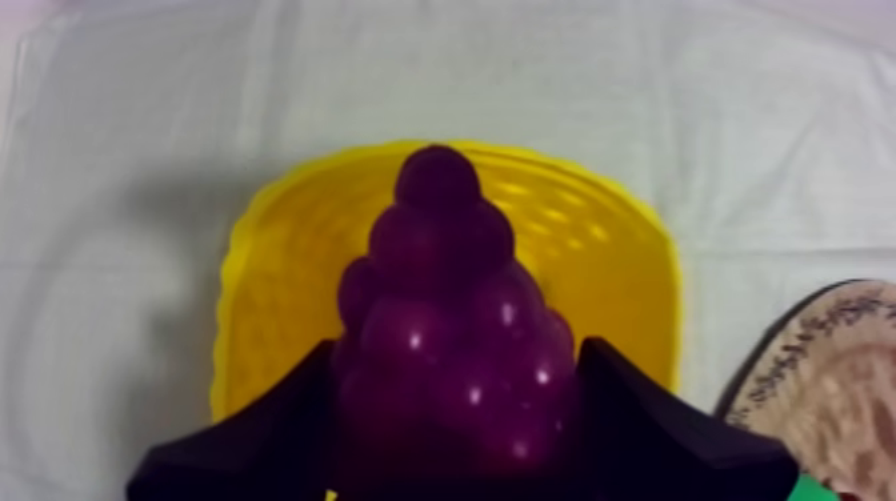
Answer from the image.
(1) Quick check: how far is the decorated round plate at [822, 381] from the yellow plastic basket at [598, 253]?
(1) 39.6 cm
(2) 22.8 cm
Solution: 2
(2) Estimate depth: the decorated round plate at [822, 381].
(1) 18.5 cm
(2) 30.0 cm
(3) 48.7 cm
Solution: 2
